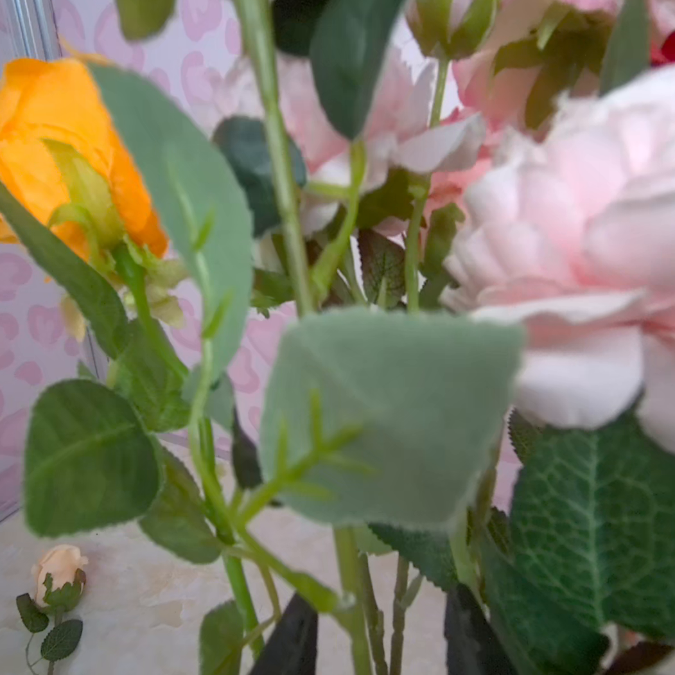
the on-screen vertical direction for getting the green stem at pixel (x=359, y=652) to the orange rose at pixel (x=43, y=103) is up
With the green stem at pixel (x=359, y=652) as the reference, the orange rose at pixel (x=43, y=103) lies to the left in the picture.
